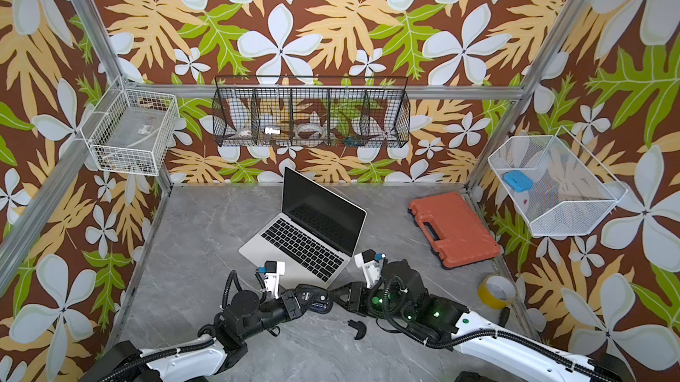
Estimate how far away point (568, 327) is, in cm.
80.3
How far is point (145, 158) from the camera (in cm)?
78.4
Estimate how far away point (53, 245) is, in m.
0.694
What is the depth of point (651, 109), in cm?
60.4
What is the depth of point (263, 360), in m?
0.837
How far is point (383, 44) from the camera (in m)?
0.854
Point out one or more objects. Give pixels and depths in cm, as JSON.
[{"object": "black mouse battery cover", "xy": [360, 326], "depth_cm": 88.2}, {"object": "black wire basket", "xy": [256, 111], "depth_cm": 97.9}, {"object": "yellow tape roll", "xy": [496, 291], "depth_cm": 95.1}, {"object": "blue object in basket", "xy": [519, 181], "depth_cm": 87.0}, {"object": "red plastic tool case", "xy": [454, 235], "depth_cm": 101.5}]
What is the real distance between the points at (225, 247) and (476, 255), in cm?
79.0
